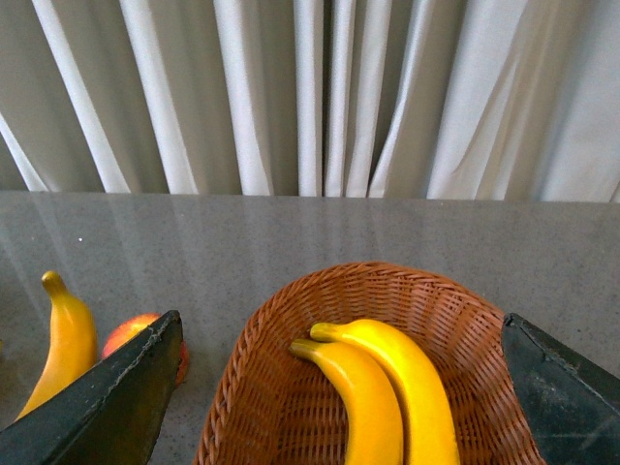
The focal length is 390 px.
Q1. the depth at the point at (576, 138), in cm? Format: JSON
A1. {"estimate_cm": 56.2}

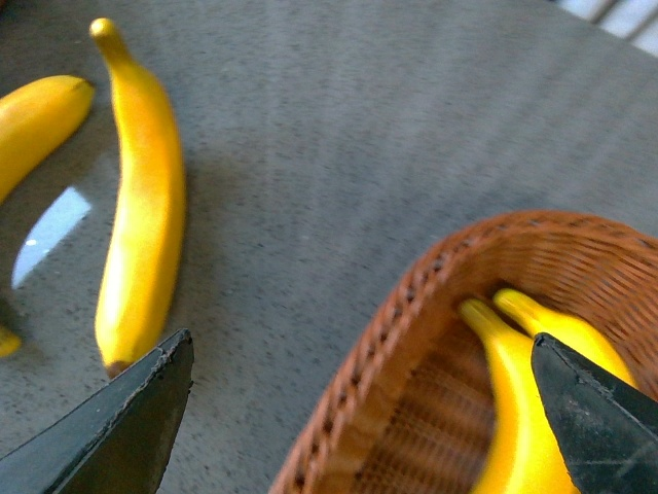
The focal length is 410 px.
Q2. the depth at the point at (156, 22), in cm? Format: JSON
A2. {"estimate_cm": 34.2}

